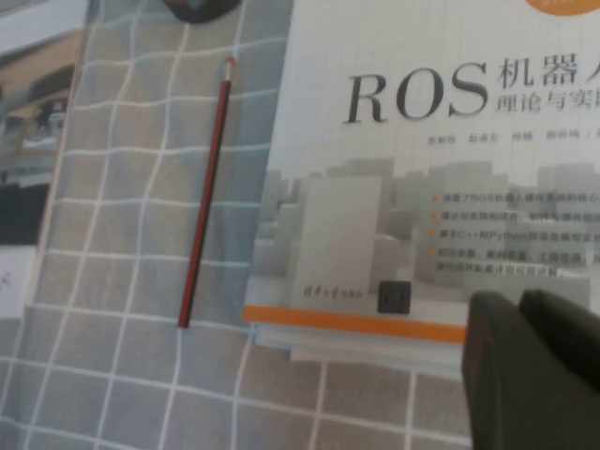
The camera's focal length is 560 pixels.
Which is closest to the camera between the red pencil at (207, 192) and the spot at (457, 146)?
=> The spot at (457, 146).
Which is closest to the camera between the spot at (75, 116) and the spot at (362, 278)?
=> The spot at (362, 278).
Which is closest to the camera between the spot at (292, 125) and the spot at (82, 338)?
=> The spot at (292, 125).
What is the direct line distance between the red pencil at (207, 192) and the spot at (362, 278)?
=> 14.1 cm.
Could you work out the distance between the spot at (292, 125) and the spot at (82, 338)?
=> 20.2 cm.
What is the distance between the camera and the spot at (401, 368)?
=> 28.6 cm.
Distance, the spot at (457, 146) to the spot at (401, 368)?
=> 11.3 cm.
